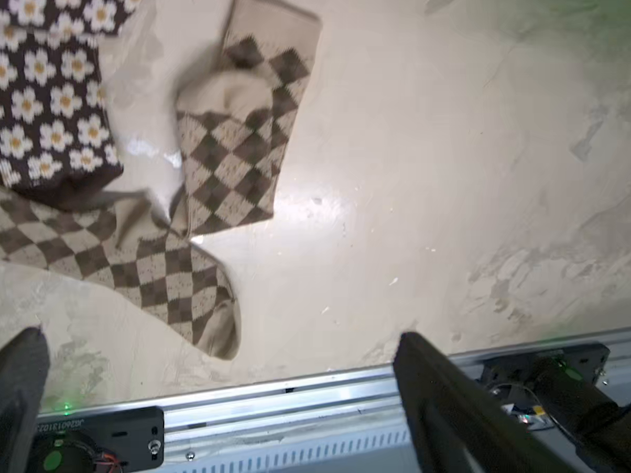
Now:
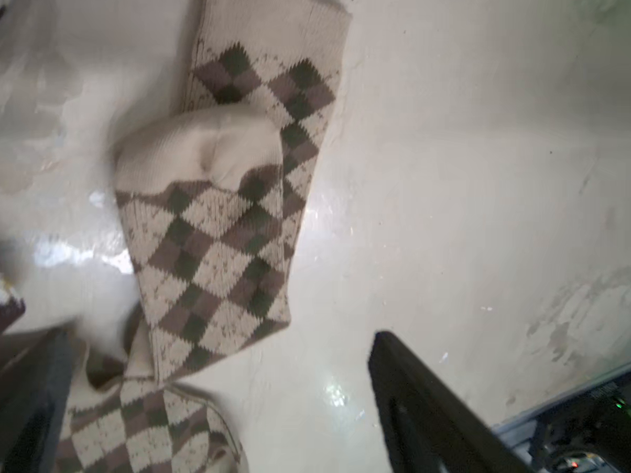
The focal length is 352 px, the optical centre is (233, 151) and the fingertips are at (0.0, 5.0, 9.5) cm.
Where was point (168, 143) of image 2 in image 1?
[208, 86]
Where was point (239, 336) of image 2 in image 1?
[239, 214]
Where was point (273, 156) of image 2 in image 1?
[266, 103]
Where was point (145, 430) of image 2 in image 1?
[177, 273]
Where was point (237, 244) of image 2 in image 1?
[242, 156]
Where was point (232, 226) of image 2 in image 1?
[240, 144]
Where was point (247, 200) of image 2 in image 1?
[250, 129]
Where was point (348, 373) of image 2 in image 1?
[316, 270]
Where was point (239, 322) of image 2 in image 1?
[240, 205]
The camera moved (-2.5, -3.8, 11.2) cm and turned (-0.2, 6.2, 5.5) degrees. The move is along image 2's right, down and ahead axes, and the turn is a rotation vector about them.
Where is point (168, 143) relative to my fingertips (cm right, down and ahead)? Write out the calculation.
Match in image 1: (208, 86)
Lens distortion: small, but non-square pixels can throw off triangulation
Estimated depth ~ 14.6 cm
Right of the camera = (x - centre x) * depth / focal length = (168 - 233) * 14.6 / 352 = -2.7 cm
Down from the camera = (y - centre y) * depth / focal length = (143 - 151) * 14.6 / 352 = -0.3 cm
From the fingertips = (right, down, depth) - fingertips = (-2.7, -0.3, 14.6) - (0.0, 5.0, 9.5) = (-2.7, -5.3, 5.1) cm
If I closed now, would that point be between the fingertips? no
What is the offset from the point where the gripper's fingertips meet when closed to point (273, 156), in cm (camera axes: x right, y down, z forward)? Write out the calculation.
Match in image 1: (266, 103)
Lens distortion: small, but non-square pixels can throw off triangulation
Estimated depth ~ 16.2 cm
Right of the camera = (x - centre x) * depth / focal length = (273 - 233) * 16.2 / 352 = 1.8 cm
Down from the camera = (y - centre y) * depth / focal length = (156 - 151) * 16.2 / 352 = 0.2 cm
From the fingertips = (right, down, depth) - fingertips = (1.8, 0.2, 16.2) - (0.0, 5.0, 9.5) = (1.8, -4.8, 6.7) cm
If I closed now, would that point be between the fingertips? no
